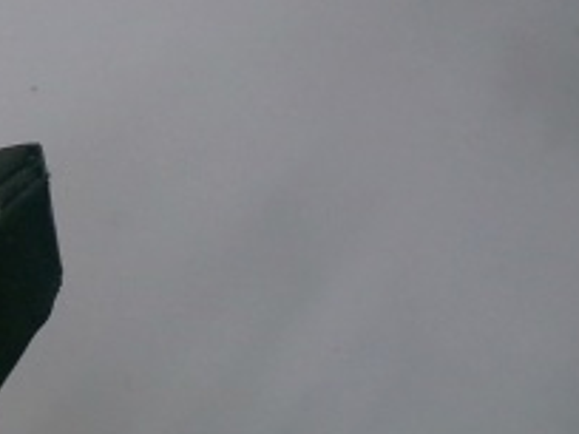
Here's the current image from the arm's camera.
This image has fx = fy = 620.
Operator: How far is the surface at x=231, y=191 located from the surface at x=421, y=208 (centimeters)? Leave out the unit.
Robot: 8.2
Operator: Distance of the surface at x=506, y=126 from the lens (centimeters)? Leave out the unit.
Robot: 28.6
Operator: Tell me how far into the scene the surface at x=407, y=80 sits, measured from the camera. (in centimeters) Leave out the unit.
Robot: 29.7
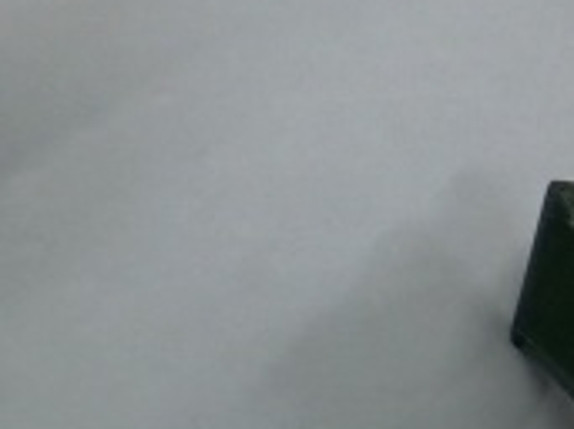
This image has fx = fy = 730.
Operator: How far is the surface at x=411, y=172 located from the surface at x=253, y=182 (centimeters)? Leave out the unit.
Robot: 2.2
Operator: Distance of the surface at x=555, y=95 from the lens (centimeters)? Leave out the unit.
Robot: 11.5
Operator: Tell me how far into the scene the surface at x=411, y=172 sits, measured from the camera. (in centimeters) Leave out the unit.
Robot: 10.4
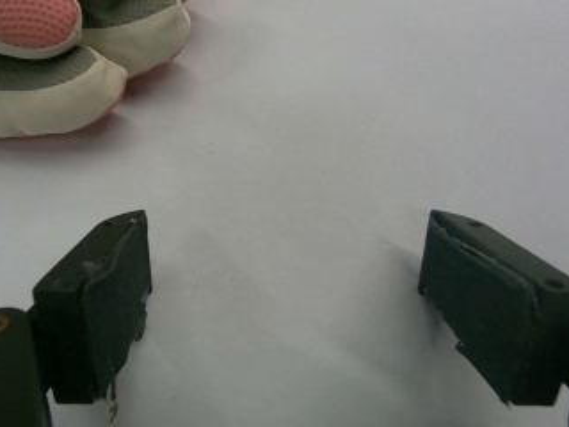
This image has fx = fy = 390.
Operator: How far is the surface at x=160, y=29 located from the surface at x=72, y=221 (centimeters)? Leave out the unit.
Robot: 6.4
Operator: Distance of the surface at x=160, y=29 from the lens (centimeters)? Leave out the unit.
Robot: 11.4
Operator: Tell me how far into the scene the surface at x=360, y=333 sits, measured from the camera. (in centimeters) Leave out the unit.
Robot: 10.4
